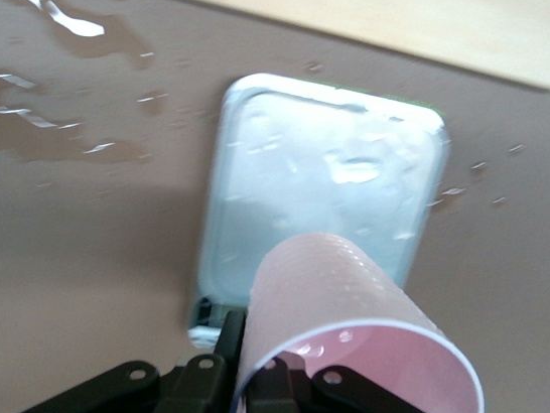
Question: Judging from the image, how far is the spot at pixel x=495, y=262 from the spot at pixel x=455, y=402 in inches?
Answer: 9.1

Question: How far away from the viewer does the spot at pixel x=338, y=171 sit in inches?
Answer: 9.6

Question: How far off is the spot at pixel x=334, y=337 from whoever took this picture in inches?
Answer: 7.4

Question: Tell me which of the spot at pixel x=5, y=116 and the spot at pixel x=455, y=402 sits nearer to the lens.
Answer: spot at pixel x=455, y=402

Question: Estimate how far the spot at pixel x=5, y=116 lies from the spot at pixel x=231, y=213 in the physical scene. Use inches.
Answer: 6.3

Question: what is distance between the spot at pixel x=338, y=171 and the spot at pixel x=127, y=359
Use inches.
Answer: 9.0

Question: I want to know how far the spot at pixel x=127, y=359 is from the camera. Use inches.
Answer: 12.4

Question: Which is nearer to us in this shot, the spot at pixel x=495, y=262 or the spot at pixel x=231, y=213?
Answer: spot at pixel x=231, y=213

